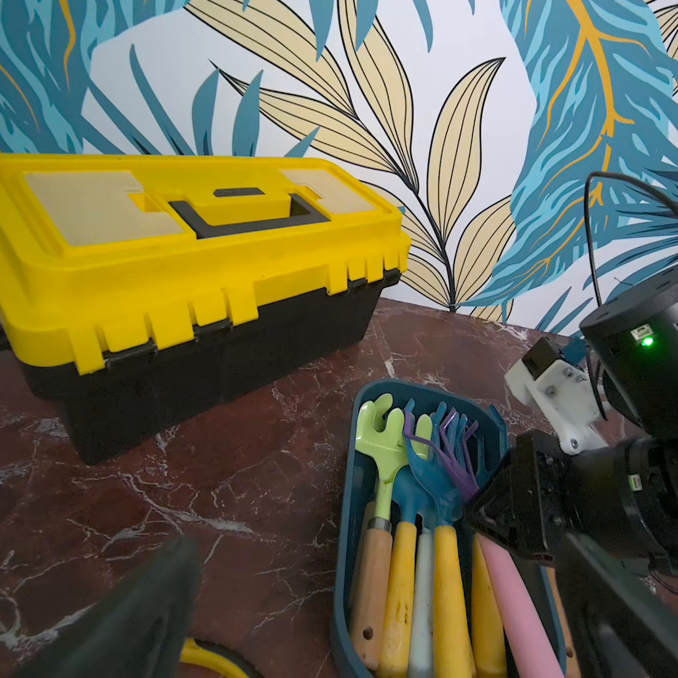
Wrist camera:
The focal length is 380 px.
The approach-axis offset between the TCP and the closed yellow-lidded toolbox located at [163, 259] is 6.9 in.
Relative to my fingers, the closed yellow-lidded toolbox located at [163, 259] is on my left.
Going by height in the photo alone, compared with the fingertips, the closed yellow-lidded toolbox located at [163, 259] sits higher.
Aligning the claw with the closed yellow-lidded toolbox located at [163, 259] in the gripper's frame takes 5.4 in to the left and 0.8 in up.
